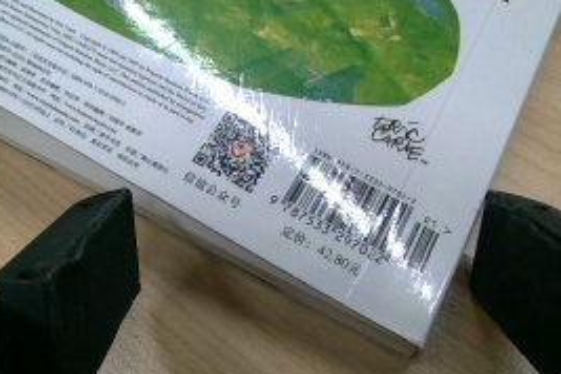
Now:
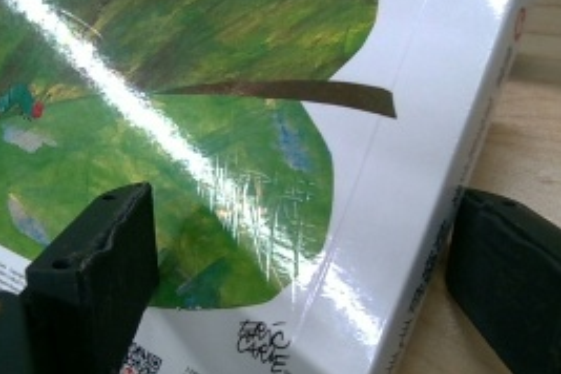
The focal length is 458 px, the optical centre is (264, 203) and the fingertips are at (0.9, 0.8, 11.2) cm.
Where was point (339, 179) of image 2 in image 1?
[464, 31]
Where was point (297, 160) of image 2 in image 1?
[428, 10]
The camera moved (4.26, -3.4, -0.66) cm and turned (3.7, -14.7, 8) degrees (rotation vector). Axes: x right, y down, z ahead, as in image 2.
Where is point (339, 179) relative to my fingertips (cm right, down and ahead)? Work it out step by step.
Match in image 1: (464, 31)
Lens distortion: small
Without the rotation = (464, 31) rotated by (-3.7, 14.7, -8) degrees = (588, 2)
Disparity in x = 588 - 339 = 249 px
Pixels from centre = 588 - 264 = 324 px
Depth = (focal length · move right - pixels from centre · move ahead) / disparity = (458 · 4.26 - 324 · (-0.66)) / 249 = (1951.08 - (-213.84)) / 249 = 2164.92 / 249 = 8.7 cm
Right of the camera = (x - centre x) · depth / focal length = (339 - 264) · 8.7 / 458 = 1.4 cm
Down from the camera = (y - centre y) · depth / focal length = (179 - 203) · 8.7 / 458 = -0.5 cm
Offset = (right, down, depth) - fingertips = (1.4, -0.5, 8.7) - (0.9, 0.8, 11.2) = (0.5, -1.3, -2.5) cm
Would closing now pinch that exact spot? no
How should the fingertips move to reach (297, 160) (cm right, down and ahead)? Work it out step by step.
Match in image 1: (428, 10)
Lens distortion: small
Without the rotation = (428, 10) rotated by (-3.7, 14.7, -8) degrees = (538, -10)
Disparity in x = 538 - 297 = 241 px
Pixels from centre = 538 - 264 = 274 px
Depth = (focal length · move right - pixels from centre · move ahead) / disparity = (458 · 4.26 - 274 · (-0.66)) / 241 = (1951.08 - (-180.84)) / 241 = 2131.92 / 241 = 8.8 cm
Right of the camera = (x - centre x) · depth / focal length = (297 - 264) · 8.8 / 458 = 0.6 cm
Down from the camera = (y - centre y) · depth / focal length = (160 - 203) · 8.8 / 458 = -0.8 cm
Offset = (right, down, depth) - fingertips = (0.6, -0.8, 8.8) - (0.9, 0.8, 11.2) = (-0.3, -1.6, -2.4) cm
Would closing now pinch that exact spot? no
